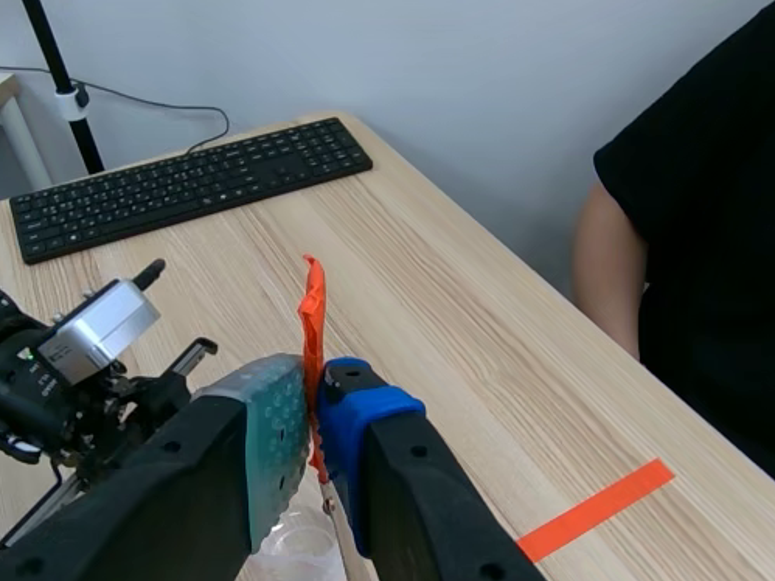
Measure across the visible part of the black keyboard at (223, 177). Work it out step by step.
Real size ≈ 41.7 cm
Opposite edges: (16, 233), (357, 141)
Size in the image = sqrt((357 - 16)^2 + (233 - 141)^2) = 353 px
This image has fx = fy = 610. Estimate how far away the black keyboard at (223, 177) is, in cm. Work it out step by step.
Depth = focal length * real size / size in the image = 610 * 41.7 / 353 = 72.1 cm
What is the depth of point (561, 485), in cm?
47.9
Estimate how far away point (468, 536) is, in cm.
7.1
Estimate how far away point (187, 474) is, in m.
0.083
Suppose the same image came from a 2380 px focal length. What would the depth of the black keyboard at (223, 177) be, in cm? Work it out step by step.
Depth = focal length * real size / size in the image = 2380 * 41.7 / 353 = 281.2 cm
